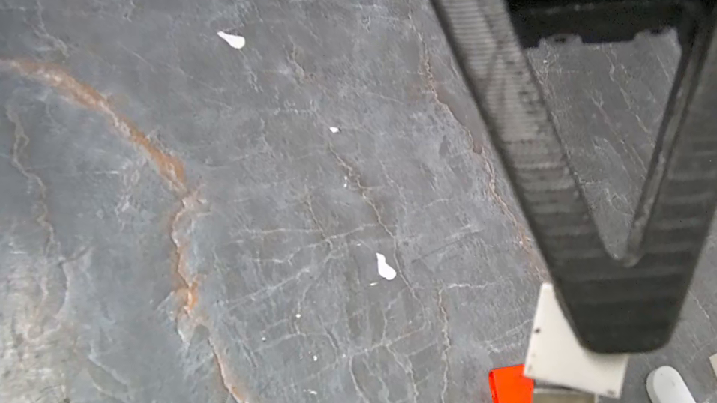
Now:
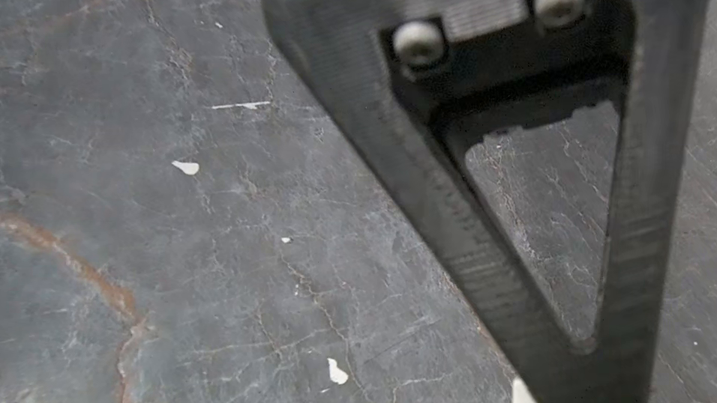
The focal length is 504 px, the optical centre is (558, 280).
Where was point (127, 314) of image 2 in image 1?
[178, 184]
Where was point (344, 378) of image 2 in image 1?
[392, 274]
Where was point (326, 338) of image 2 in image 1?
[375, 234]
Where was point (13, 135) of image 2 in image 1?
out of view
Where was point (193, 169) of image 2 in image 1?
[239, 43]
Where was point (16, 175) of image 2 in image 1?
[57, 24]
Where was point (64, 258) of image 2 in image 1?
[112, 118]
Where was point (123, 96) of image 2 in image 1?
out of view
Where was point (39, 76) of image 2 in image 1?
out of view
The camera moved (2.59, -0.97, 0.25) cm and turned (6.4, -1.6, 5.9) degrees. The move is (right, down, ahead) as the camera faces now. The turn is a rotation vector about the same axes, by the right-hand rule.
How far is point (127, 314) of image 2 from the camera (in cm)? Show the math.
Match in image 1: (178, 184)
Lens distortion: small
With the camera's turn undone = (178, 184) rotated by (-6.4, 1.6, -5.9) degrees = (199, 280)
Parallax in x = 199 - 127 = 72 px
Pixels from centre = 199 - 558 = -359 px
Depth = (focal length × move right - pixels from centre × move ahead) / parallax = (504 × 2.59 - (-359) × 0.25) / 72 = (1305.36 - (-89.75)) / 72 = 1395.11 / 72 = 19.4 cm
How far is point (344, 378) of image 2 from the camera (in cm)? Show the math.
Match in image 1: (392, 274)
Lens distortion: small
With the camera's turn undone = (392, 274) rotated by (-6.4, 1.6, -5.9) degrees = (410, 347)
Parallax in x = 410 - 344 = 66 px
Pixels from centre = 410 - 558 = -148 px
Depth = (focal length × move right - pixels from centre × move ahead) / parallax = (504 × 2.59 - (-148) × 0.25) / 66 = (1305.36 - (-37)) / 66 = 1342.36 / 66 = 20.3 cm
